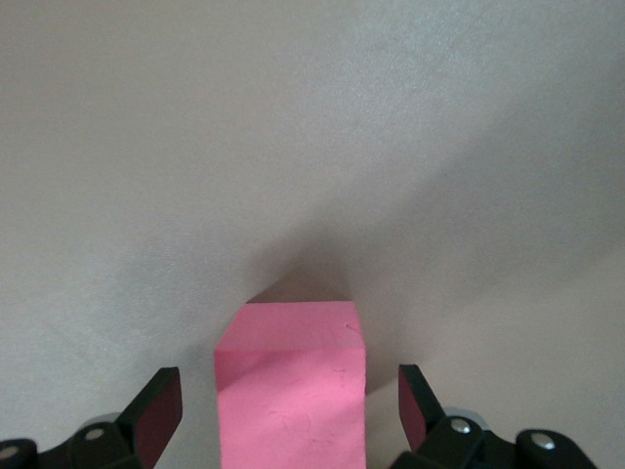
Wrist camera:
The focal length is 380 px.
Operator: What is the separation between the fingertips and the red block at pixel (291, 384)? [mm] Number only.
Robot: 17
